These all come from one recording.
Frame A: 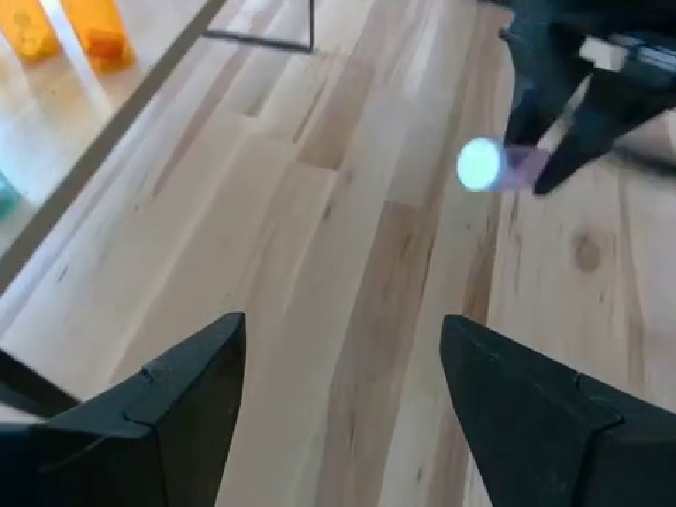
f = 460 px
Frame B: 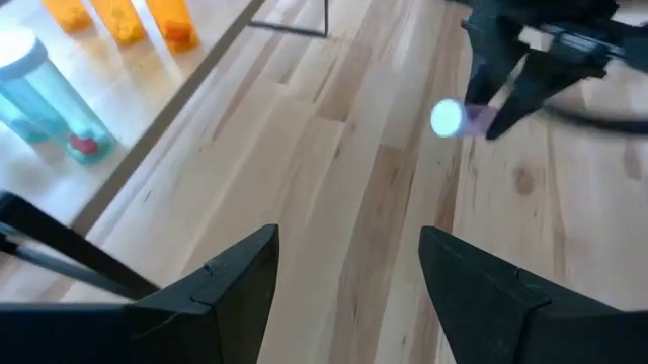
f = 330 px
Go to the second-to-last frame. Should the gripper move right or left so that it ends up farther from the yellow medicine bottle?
right

